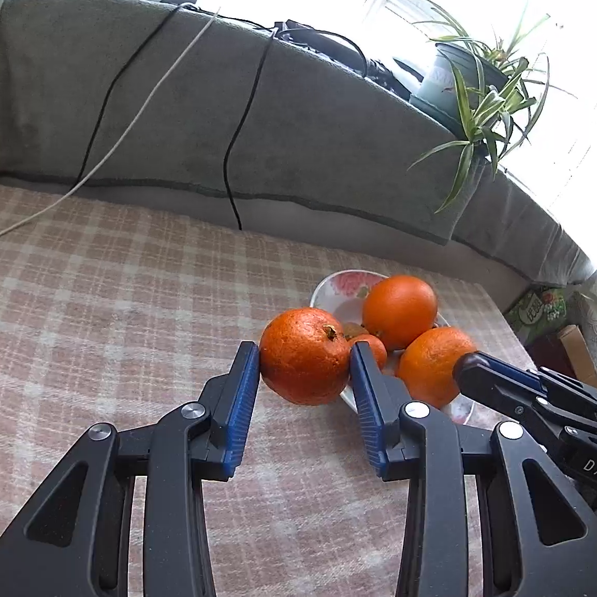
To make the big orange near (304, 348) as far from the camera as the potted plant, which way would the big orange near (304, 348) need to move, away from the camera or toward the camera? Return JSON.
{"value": "away from the camera"}
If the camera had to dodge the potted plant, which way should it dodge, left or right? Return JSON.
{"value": "left"}
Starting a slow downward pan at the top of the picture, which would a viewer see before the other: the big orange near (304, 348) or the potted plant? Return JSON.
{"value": "the potted plant"}
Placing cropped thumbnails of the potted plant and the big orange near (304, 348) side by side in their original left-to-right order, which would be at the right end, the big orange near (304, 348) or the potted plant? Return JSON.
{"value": "the potted plant"}
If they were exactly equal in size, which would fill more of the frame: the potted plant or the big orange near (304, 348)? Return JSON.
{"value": "the big orange"}
